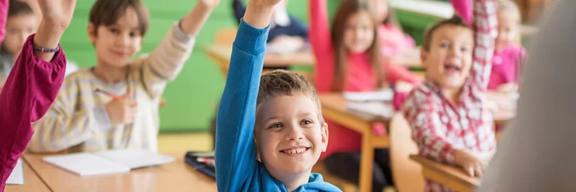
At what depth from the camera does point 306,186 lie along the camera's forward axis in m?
1.61

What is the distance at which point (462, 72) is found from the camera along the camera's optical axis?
113 inches

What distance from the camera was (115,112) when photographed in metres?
2.57

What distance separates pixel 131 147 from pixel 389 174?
1431 millimetres

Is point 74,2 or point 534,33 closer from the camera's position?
point 534,33

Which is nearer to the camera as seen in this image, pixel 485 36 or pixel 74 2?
pixel 74 2

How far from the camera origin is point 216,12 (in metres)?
6.28

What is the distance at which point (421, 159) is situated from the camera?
8.64 ft

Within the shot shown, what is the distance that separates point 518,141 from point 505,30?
3.64 meters

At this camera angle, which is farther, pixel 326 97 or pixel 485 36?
pixel 326 97

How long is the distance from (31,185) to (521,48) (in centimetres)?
329

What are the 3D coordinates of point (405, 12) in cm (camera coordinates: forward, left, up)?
(662, -94, 67)

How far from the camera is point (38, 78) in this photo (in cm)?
166

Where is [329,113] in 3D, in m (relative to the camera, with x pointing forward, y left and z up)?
(3.69, -0.19, -0.08)

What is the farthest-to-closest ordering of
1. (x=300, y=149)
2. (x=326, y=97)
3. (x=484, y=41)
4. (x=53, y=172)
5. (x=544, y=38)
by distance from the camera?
1. (x=326, y=97)
2. (x=484, y=41)
3. (x=53, y=172)
4. (x=300, y=149)
5. (x=544, y=38)

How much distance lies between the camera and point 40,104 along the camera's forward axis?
66.0 inches

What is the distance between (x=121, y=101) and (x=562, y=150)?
6.36ft

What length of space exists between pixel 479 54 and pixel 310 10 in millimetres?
1400

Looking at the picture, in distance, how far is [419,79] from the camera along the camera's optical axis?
455 cm

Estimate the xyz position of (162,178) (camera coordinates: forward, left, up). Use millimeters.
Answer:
(2244, 344, -226)

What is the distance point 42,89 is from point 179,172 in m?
0.72

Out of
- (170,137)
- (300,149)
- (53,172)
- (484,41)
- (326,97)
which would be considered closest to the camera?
(300,149)

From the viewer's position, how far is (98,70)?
2733mm
